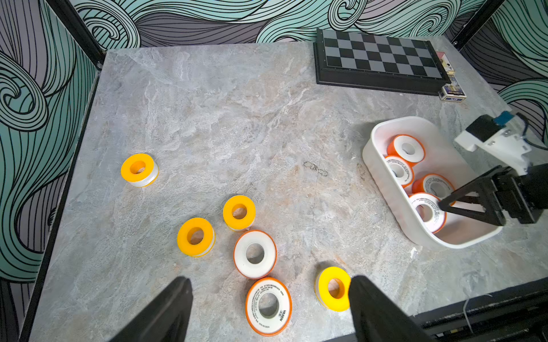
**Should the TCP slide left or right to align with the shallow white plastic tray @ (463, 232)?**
right

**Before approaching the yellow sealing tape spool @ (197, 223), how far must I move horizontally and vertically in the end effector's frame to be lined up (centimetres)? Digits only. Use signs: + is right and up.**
[-12.9, -13.8]

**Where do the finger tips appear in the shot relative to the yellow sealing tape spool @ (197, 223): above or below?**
below

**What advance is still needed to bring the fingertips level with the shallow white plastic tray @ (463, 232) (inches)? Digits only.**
8.1

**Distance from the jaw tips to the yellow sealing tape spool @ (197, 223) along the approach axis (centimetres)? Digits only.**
20.1

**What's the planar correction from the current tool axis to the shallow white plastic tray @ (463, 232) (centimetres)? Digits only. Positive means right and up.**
[35.4, -16.0]

